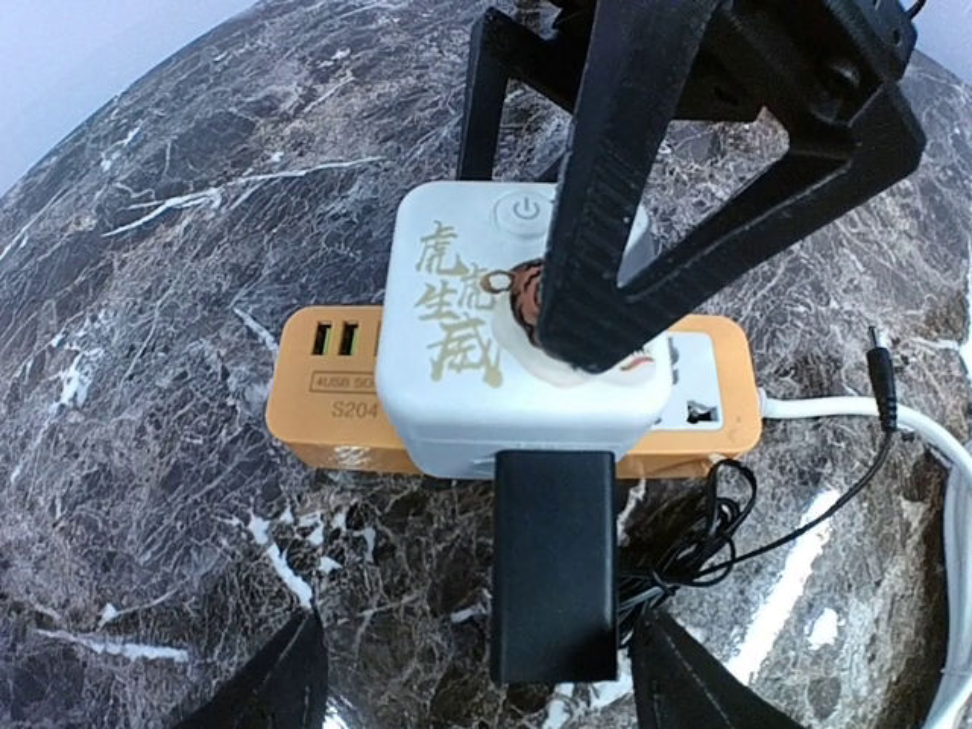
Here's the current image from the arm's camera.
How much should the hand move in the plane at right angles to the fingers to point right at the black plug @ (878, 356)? 6.0 in to the right, then 1.0 in up.
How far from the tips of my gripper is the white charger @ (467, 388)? 2.0 in.
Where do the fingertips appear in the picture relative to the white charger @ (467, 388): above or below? Below.
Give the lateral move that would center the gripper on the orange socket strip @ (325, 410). 1.9 in to the left.
